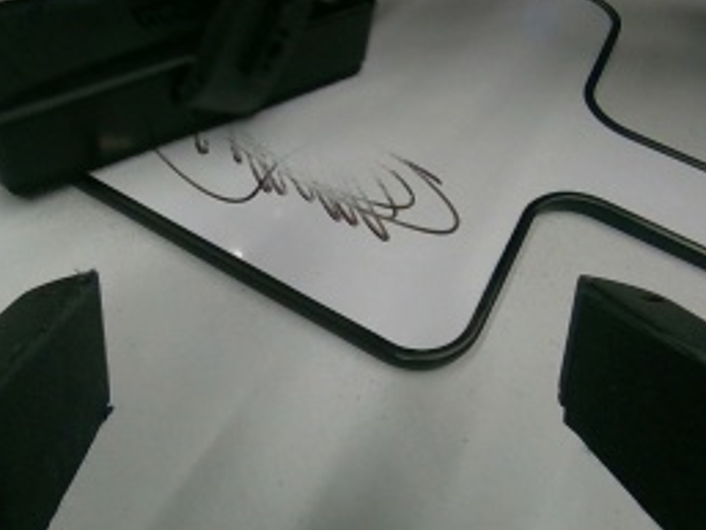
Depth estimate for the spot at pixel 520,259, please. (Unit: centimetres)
The depth is 18.2cm.
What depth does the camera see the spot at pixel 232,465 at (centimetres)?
13.3cm from the camera.
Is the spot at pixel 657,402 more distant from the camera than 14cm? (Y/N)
N.
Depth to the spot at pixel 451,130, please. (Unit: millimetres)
About 206mm from the camera.
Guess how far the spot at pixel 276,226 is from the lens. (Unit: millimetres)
Approximately 170mm.
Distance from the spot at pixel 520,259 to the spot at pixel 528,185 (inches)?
About 1.1in apart.
